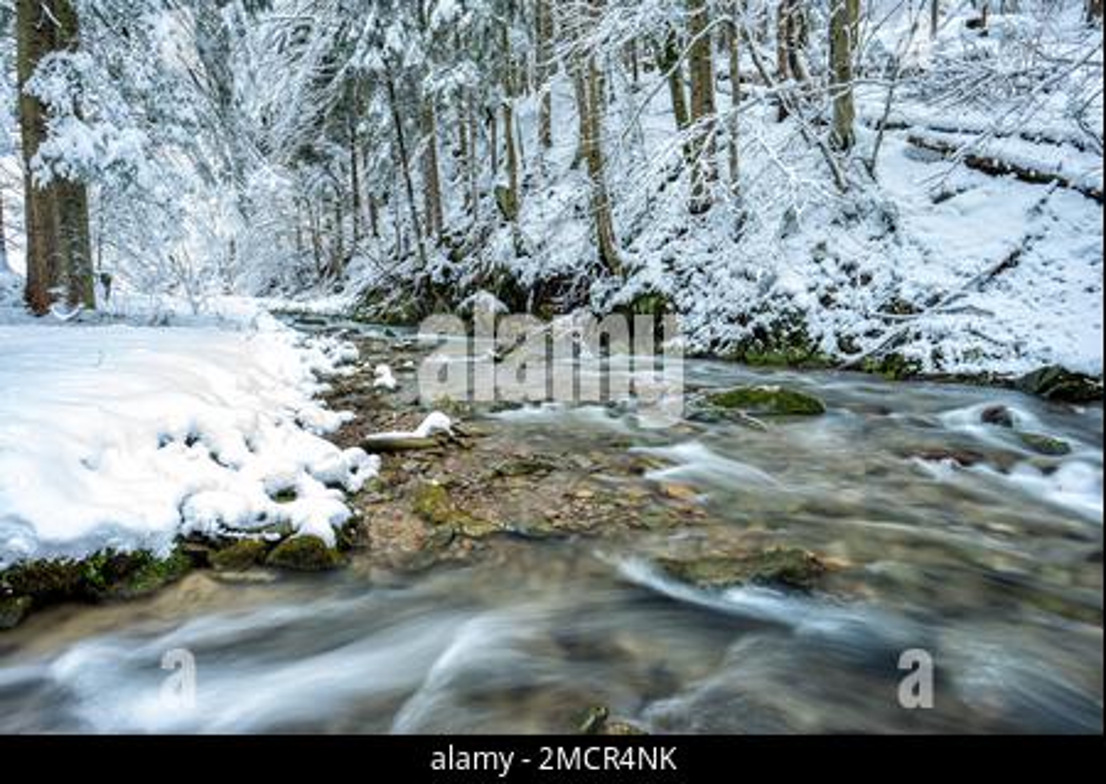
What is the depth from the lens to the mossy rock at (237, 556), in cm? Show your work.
Opposite edges: (208, 555), (264, 553)
Physical span parallel to the image plane ≈ 34.5 cm
Apparent span = √((264 − 208)² + (555 − 553)²) = 56 px
Focal length ≈ 700 px
Distance from the camera = focal length × physical span / apparent span = 700 × 34.5 / 56 = 431.2 cm
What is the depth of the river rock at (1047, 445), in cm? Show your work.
Opposite edges: (1019, 439), (1071, 450)
Physical span parallel to the image plane ≈ 35.5 cm
Apparent span = √((1071 − 1019)² + (450 − 439)²) = 53 px
Distance from the camera = focal length × physical span / apparent span = 700 × 35.5 / 53 = 468.9 cm
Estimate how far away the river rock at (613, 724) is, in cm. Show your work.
Opposite edges: (580, 730), (646, 730)
Physical span parallel to the image plane ≈ 25.8 cm
Apparent span = 646 − 580 = 66 px
Distance from the camera = focal length × physical span / apparent span = 700 × 25.8 / 66 = 273.6 cm
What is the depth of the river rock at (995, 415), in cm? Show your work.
Opposite edges: (980, 414), (1014, 420)
Physical span parallel to the image plane ≈ 30.8 cm
Apparent span = √((1014 − 980)² + (420 − 414)²) = 35 px
Distance from the camera = focal length × physical span / apparent span = 700 × 30.8 / 35 = 616.0 cm
